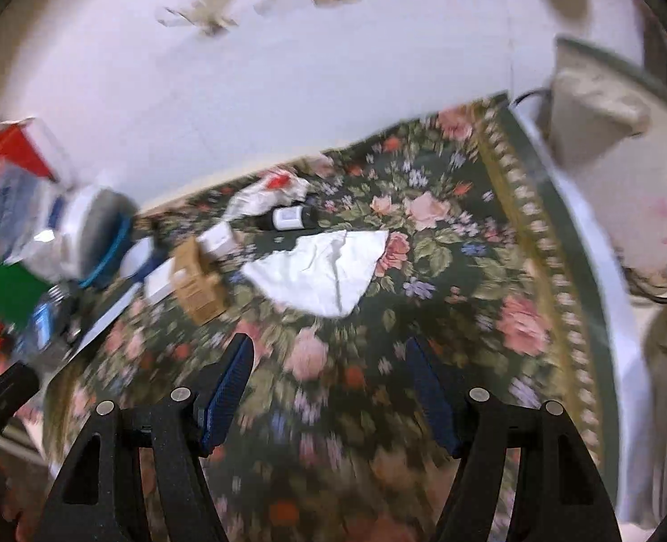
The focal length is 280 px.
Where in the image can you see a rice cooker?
(613, 171)

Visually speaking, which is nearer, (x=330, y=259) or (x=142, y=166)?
(x=330, y=259)

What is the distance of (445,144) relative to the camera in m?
0.309

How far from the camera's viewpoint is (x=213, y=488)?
172mm

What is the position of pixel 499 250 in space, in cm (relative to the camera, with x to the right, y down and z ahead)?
(16.2, -2.0, 23.3)

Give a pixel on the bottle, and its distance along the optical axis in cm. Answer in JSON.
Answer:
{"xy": [290, 218], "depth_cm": 32.1}

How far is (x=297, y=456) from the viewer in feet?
0.594

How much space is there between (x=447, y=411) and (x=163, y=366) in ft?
1.025

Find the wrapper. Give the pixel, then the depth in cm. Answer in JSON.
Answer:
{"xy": [268, 193], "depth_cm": 34.5}

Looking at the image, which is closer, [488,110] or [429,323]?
[429,323]

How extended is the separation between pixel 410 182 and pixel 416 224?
0.073 meters

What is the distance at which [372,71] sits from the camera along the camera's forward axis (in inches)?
11.47

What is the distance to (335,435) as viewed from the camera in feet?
0.607

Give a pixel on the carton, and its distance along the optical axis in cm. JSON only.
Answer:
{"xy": [198, 283], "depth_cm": 28.3}

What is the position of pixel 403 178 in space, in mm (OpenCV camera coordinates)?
(88, -117, 328)

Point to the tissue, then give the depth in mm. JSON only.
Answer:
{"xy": [321, 270], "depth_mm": 280}

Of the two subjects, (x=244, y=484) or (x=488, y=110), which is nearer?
(x=244, y=484)

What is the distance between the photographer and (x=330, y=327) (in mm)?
242

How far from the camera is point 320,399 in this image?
0.675ft

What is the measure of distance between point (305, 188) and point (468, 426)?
331 millimetres

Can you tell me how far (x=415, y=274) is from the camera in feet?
0.814

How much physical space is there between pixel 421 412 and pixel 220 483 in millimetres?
185
